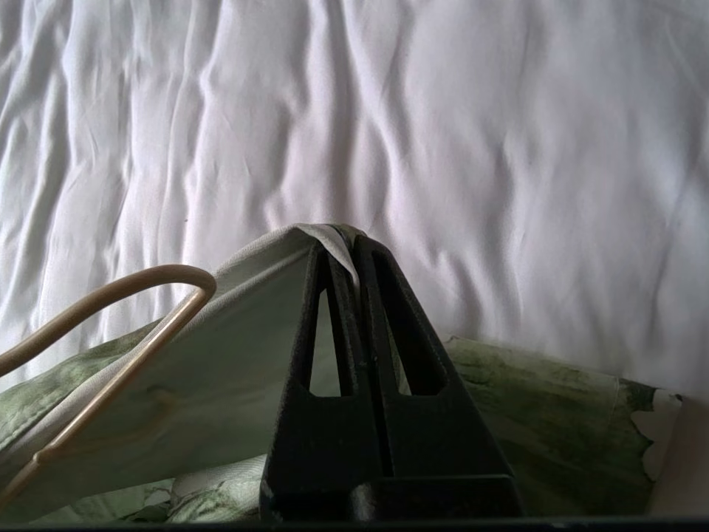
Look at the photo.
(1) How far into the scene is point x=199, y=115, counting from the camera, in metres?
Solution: Around 0.280 metres.
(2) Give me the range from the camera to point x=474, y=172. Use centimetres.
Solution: Around 22.4 centimetres.
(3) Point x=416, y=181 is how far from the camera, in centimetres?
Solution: Around 23.5 centimetres.
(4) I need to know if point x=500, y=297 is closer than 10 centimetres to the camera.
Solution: No.
